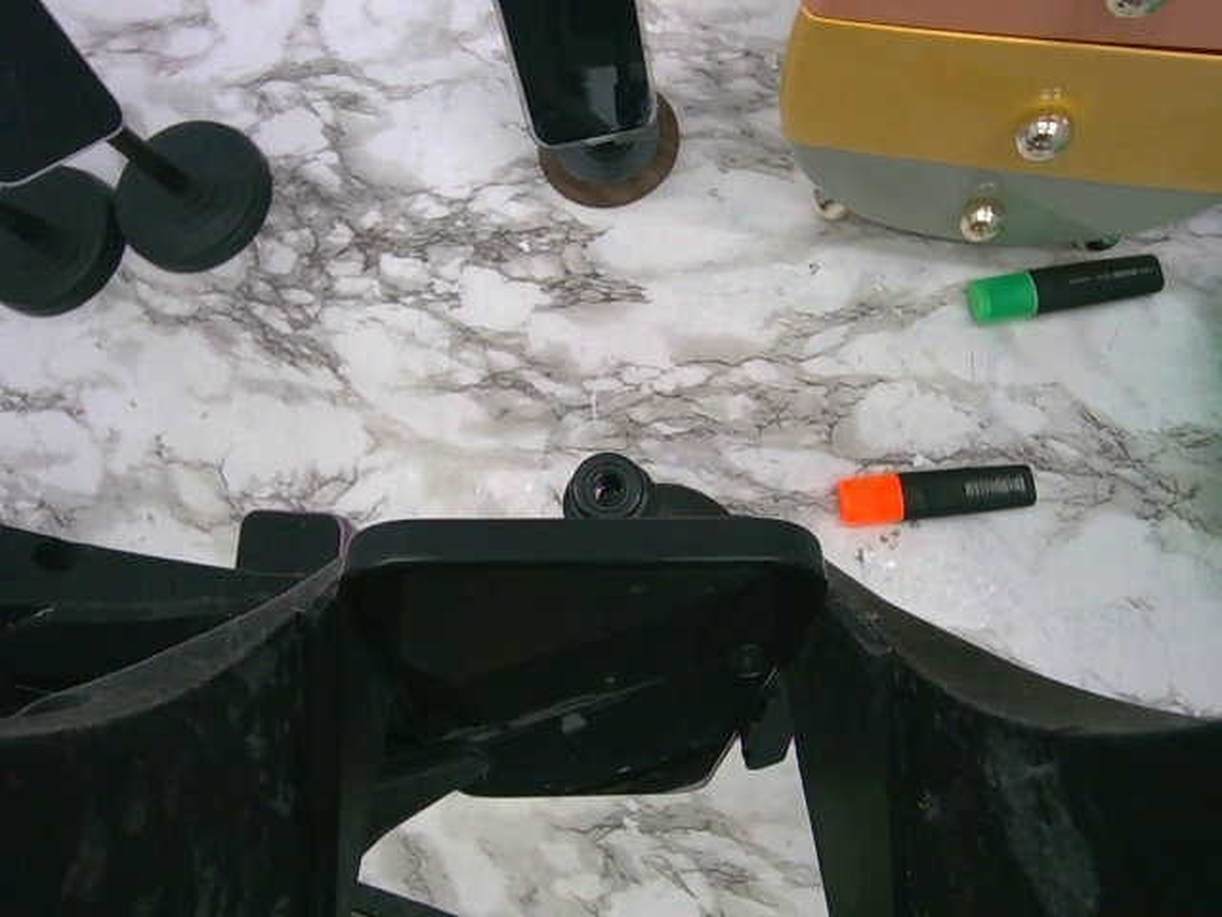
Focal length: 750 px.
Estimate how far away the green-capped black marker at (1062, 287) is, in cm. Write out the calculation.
Real span ≈ 10.9 cm
Opposite edges: (969, 305), (1162, 269)
Span in the image = √((1162 − 969)² + (305 − 269)²) = 196 px
Distance = focal length × real span / span in the image = 750 × 10.9 / 196 = 41.7 cm
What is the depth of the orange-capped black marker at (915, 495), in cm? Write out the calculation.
Real span ≈ 10.5 cm
Opposite edges: (841, 504), (1033, 481)
Span in the image = √((1033 − 841)² + (504 − 481)²) = 193 px
Distance = focal length × real span / span in the image = 750 × 10.5 / 193 = 40.8 cm
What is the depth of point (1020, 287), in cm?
42.6
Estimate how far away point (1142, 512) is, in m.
0.41
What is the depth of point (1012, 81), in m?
0.30
